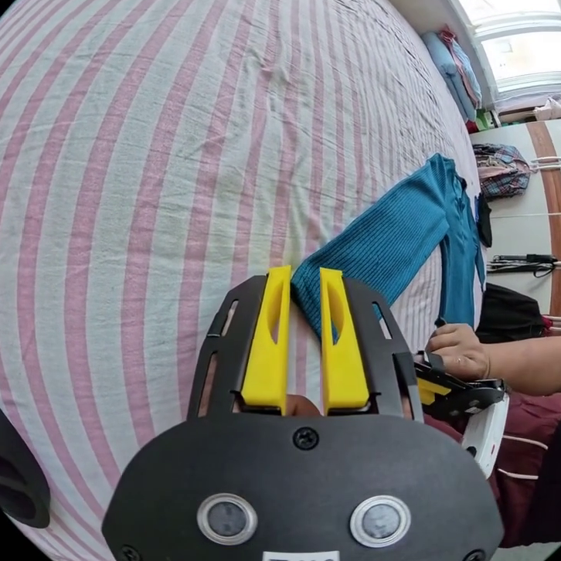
The scene depth at point column 439, row 175 is 43 centimeters.
Point column 348, row 85 has a depth from the camera of 21 centimeters.
The z-distance from the camera to point column 367, row 249 is 23 centimeters.
